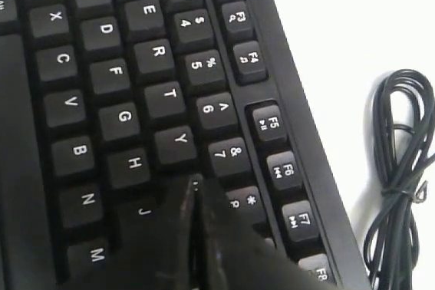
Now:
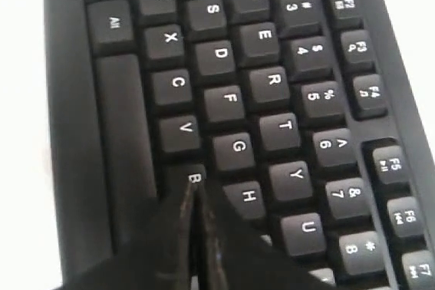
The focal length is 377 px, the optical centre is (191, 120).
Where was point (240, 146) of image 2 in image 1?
[126, 115]
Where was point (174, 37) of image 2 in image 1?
[59, 15]
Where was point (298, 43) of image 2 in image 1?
[182, 16]
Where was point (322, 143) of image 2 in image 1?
[205, 108]
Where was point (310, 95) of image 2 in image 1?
[193, 64]
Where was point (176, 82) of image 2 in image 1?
[60, 58]
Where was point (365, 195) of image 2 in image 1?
[246, 153]
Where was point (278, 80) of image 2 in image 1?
[162, 52]
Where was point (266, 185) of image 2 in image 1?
[151, 151]
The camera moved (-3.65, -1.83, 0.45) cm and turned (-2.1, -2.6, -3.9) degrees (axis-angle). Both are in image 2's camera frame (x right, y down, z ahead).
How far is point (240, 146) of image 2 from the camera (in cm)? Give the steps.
Match in image 1: (126, 115)
Lens distortion: small
With the camera's turn undone = (126, 115) rotated by (2.1, 2.6, 3.9) degrees = (144, 97)
Shift in x = 144 - 240 = -96 px
Pixels from centre = 144 - 191 = -47 px
Depth = (focal length × move right - pixels from centre × move ahead) / shift = (377 × (-3.65) - (-47) × 0.45) / (-96) = (-1376.05 - (-21.15)) / (-96) = -1354.9 / (-96) = 14.1 cm
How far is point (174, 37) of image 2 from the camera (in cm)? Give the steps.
Match in image 1: (59, 15)
Lens distortion: small
With the camera's turn undone = (59, 15) rotated by (2.1, 2.6, 3.9) degrees = (84, -7)
Shift in x = 84 - 174 = -90 px
Pixels from centre = 84 - 191 = -107 px
Depth = (focal length × move right - pixels from centre × move ahead) / shift = (377 × (-3.65) - (-107) × 0.45) / (-90) = (-1376.05 - (-48.15)) / (-90) = -1327.9 / (-90) = 14.8 cm
